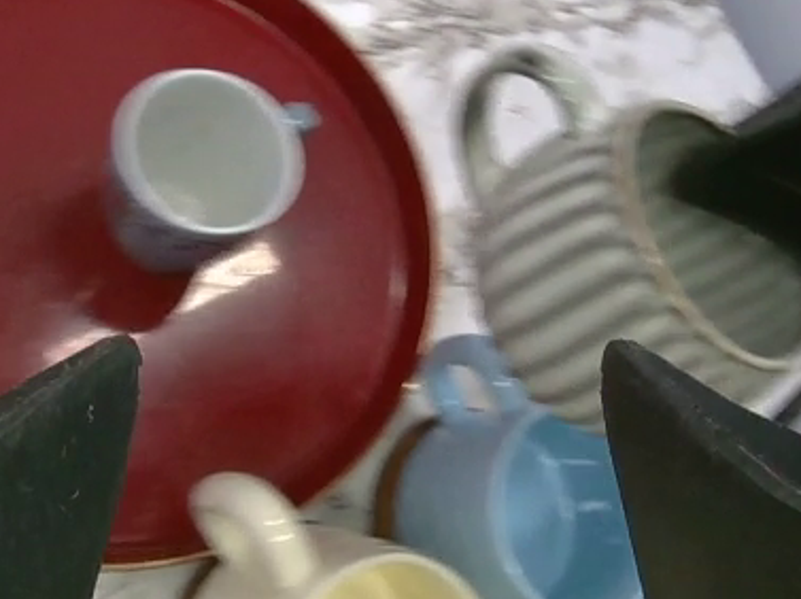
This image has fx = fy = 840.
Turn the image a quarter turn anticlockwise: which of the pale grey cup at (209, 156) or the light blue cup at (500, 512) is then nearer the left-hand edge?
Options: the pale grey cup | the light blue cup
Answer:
the pale grey cup
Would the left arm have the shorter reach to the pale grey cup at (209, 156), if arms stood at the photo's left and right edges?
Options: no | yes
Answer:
yes
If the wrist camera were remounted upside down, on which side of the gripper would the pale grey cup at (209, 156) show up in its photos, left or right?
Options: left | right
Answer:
right
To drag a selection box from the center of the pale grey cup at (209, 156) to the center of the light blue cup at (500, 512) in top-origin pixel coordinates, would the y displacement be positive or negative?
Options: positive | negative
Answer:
positive
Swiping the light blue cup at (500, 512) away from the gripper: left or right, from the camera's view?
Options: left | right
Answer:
right
